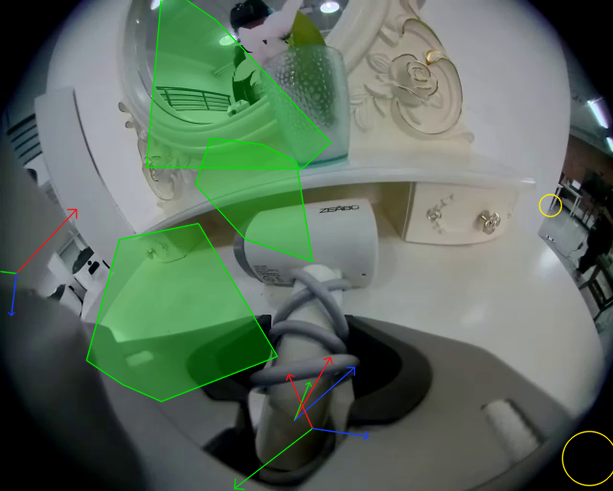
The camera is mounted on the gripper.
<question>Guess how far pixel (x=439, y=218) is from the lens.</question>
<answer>10.7cm.</answer>
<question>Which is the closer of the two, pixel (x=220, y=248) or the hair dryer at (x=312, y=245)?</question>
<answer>The hair dryer at (x=312, y=245).</answer>
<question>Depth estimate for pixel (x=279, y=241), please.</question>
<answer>9.6cm.</answer>
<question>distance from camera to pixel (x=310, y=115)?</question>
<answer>9.4cm.</answer>
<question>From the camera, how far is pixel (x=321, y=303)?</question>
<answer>8.2cm.</answer>
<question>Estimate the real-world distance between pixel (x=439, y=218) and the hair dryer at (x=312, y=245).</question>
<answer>12.5cm.</answer>
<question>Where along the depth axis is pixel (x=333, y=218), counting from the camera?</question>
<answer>10.4cm.</answer>
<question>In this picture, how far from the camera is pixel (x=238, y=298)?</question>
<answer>14.0cm.</answer>
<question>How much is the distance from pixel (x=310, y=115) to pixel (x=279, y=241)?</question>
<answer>10.5cm.</answer>
